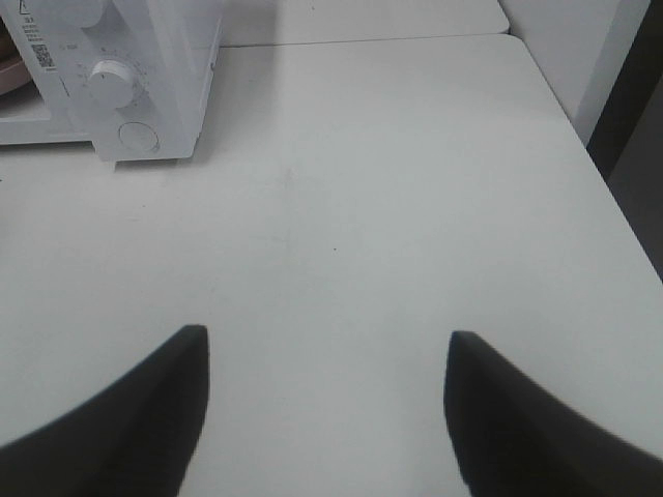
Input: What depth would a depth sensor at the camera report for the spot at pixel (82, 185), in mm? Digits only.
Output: 515
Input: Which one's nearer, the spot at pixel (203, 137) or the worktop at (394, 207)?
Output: worktop at (394, 207)
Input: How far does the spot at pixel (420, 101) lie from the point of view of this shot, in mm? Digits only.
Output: 595
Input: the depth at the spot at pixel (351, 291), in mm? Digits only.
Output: 424
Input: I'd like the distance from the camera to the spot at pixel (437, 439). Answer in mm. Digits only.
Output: 344
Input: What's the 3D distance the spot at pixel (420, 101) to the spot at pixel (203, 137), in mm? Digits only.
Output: 247
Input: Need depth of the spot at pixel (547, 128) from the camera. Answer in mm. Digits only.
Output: 557
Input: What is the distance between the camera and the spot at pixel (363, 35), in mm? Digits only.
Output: 694
